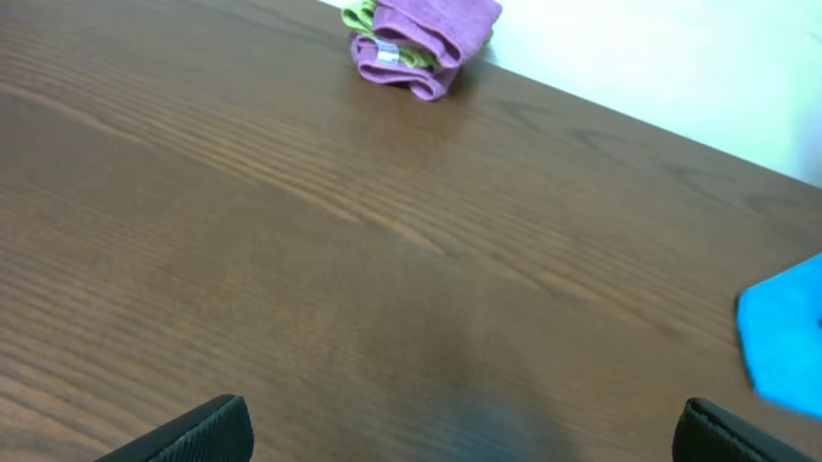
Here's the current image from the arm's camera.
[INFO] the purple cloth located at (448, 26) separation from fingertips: 401 mm
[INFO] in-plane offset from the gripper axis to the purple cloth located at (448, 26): 11 mm left, 76 mm up
